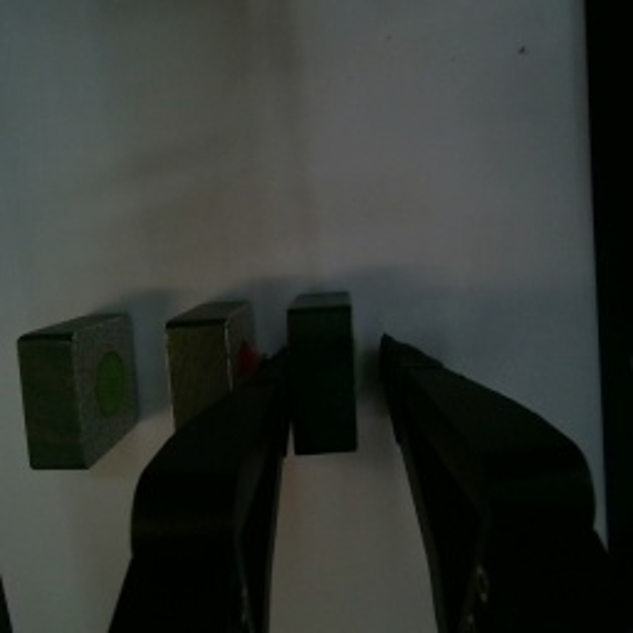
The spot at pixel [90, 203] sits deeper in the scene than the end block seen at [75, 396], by 1.2 inches.
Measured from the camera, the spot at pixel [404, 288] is 6.2 inches away.
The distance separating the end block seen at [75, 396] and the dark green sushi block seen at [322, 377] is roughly 3.3 inches.
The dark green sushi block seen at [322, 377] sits 5.0 inches from the camera.
